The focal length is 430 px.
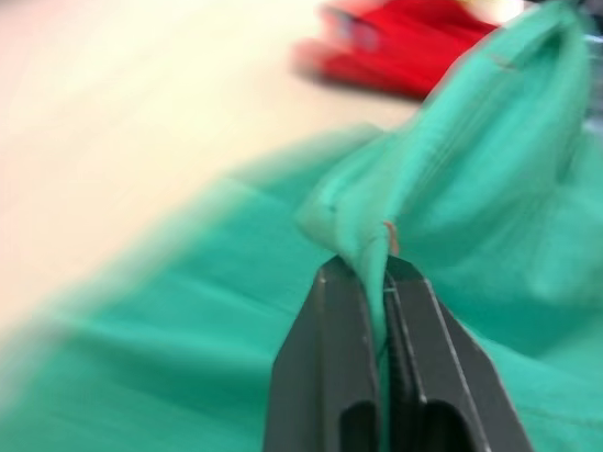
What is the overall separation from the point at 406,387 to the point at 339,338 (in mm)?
11

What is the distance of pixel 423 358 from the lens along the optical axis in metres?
0.06

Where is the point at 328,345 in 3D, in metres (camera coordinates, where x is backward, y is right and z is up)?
(-0.061, 0.004, -0.017)

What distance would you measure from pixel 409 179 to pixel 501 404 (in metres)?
0.05

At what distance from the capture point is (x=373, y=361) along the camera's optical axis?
2.35 inches

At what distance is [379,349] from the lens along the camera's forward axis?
0.07 metres

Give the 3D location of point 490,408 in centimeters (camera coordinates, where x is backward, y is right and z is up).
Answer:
(-5.7, 2.5, -2.5)

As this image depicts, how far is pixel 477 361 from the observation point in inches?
2.43

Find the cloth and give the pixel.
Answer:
(479, 187)

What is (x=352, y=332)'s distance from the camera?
0.206 ft

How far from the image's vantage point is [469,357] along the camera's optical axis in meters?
0.06

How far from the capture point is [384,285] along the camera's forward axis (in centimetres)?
7.1

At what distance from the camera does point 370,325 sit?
0.213 ft
